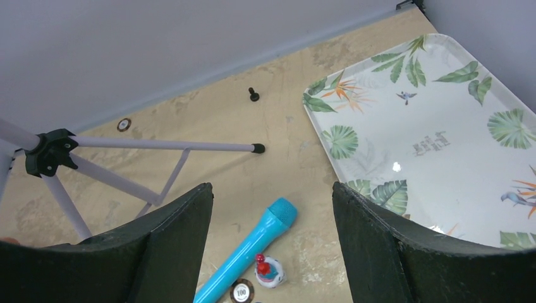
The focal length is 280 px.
[request] Ignoring left-right and up-down, how far ahead of the fingers along the approach axis is the leaf-printed white rectangular tray at (425, 127)?
[reply] 269mm
[request] L/R offset to the leaf-printed white rectangular tray at (425, 127) from the tips?
[reply] Right: 261mm
